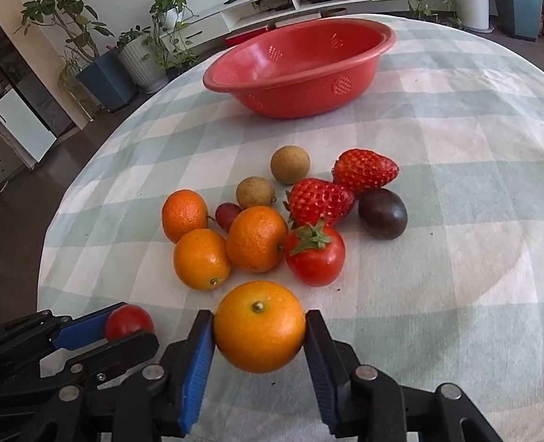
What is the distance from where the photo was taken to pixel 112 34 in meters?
1.798

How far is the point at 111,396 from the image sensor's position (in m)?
0.064

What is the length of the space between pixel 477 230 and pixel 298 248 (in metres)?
0.109

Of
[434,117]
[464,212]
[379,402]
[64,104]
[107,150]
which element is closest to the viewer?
[379,402]

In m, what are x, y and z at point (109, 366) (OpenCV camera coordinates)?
(-0.083, 0.073, 0.118)

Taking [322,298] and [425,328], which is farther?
[322,298]

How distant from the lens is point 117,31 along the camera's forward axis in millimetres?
1853

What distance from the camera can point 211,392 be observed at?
13.3 centimetres

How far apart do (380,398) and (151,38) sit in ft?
8.032

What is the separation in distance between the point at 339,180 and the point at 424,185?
0.199 ft

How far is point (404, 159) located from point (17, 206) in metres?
3.387

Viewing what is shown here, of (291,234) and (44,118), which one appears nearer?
(291,234)

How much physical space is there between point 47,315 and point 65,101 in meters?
3.173

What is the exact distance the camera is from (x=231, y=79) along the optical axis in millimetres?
293

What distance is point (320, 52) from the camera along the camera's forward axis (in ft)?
1.040

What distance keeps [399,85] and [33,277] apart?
73.02 inches

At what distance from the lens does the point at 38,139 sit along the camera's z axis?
2.412 meters

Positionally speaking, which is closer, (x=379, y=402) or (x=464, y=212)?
(x=379, y=402)

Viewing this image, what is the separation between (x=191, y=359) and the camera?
83mm

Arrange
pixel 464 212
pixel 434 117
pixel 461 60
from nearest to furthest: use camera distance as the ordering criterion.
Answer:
pixel 464 212, pixel 434 117, pixel 461 60

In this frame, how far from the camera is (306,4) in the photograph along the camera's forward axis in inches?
62.76

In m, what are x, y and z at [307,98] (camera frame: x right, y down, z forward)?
(0.030, -0.101, 0.224)

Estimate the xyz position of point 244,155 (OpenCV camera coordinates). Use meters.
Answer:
(-0.025, -0.060, 0.257)
